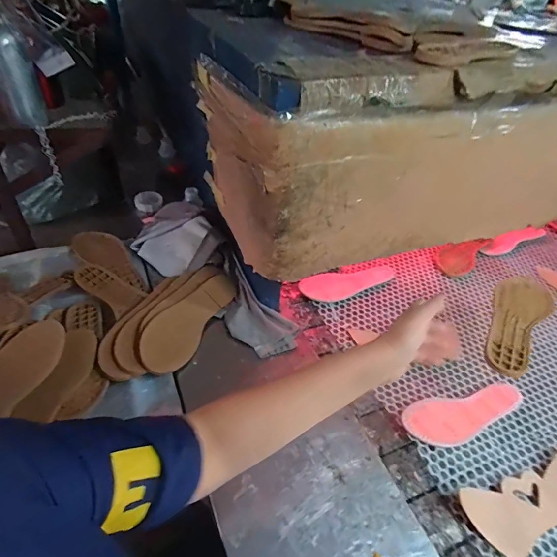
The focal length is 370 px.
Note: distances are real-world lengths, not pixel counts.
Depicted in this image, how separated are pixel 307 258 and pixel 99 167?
0.735m

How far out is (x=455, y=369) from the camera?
0.677 m

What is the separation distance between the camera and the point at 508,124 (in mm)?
607

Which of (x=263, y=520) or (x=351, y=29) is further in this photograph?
(x=351, y=29)

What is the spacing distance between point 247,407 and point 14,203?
35.97 inches

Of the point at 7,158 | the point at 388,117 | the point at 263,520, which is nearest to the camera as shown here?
the point at 263,520

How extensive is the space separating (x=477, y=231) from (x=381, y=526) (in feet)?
1.889

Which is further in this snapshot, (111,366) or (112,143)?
(112,143)

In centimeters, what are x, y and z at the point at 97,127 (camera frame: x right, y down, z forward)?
(-41.4, -34.3, 84.7)

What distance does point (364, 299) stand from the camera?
31.21 inches

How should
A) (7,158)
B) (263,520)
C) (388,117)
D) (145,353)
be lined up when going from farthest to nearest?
(7,158) → (145,353) → (388,117) → (263,520)

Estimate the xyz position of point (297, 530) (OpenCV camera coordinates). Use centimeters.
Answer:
(2.3, 30.6, 43.5)

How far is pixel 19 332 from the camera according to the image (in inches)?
21.25

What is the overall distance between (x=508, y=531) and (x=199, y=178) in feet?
3.270

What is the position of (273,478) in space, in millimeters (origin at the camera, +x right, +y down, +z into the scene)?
(-7, 264, 474)

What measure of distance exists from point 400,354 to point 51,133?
0.829 meters

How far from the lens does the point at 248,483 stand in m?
0.464

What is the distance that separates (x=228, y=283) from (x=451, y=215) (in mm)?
435

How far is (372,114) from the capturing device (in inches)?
19.74

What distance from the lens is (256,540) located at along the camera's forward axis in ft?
1.377

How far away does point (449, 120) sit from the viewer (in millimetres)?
554

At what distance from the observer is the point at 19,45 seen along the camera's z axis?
73.0 centimetres

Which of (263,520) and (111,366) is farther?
(111,366)
